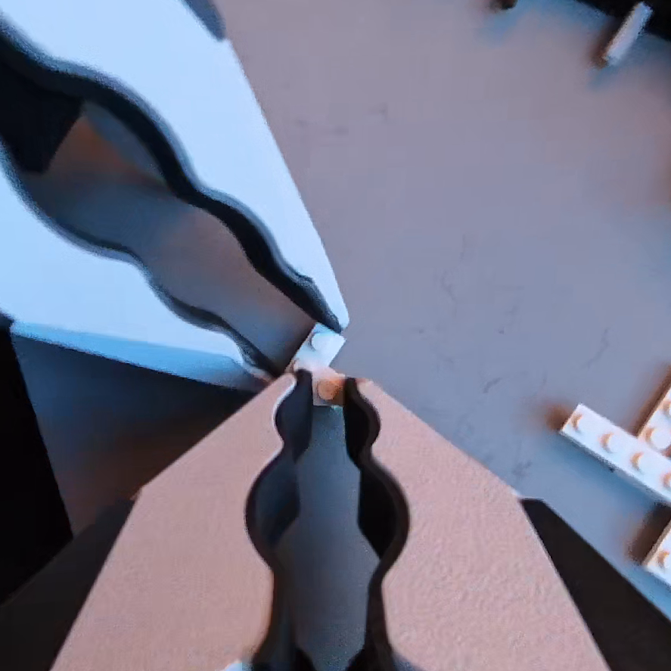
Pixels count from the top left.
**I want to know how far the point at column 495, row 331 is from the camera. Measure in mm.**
159 millimetres

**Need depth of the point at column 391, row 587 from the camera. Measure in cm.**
7.5 centimetres

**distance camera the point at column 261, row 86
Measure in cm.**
18.9 centimetres

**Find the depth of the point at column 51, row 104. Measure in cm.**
14.1 centimetres

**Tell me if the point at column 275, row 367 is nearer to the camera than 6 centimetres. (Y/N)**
N

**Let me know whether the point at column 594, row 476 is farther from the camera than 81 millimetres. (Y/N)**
Y

